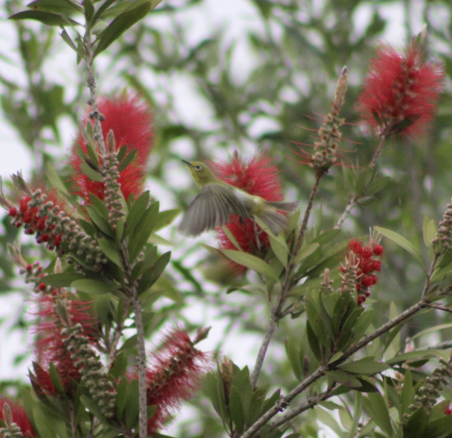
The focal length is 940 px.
Please tell me the depth of the red bottlebrush flower @ (253, 185) as seen from the camera. (Unit: cm)
81.1

gripper aperture needed for the red bottlebrush flower @ (253, 185) in cm?
6.1

Hey, which is nearer the camera, the unopened bud cluster @ (329, 133) or the small yellow-green bird @ (228, 205)?
unopened bud cluster

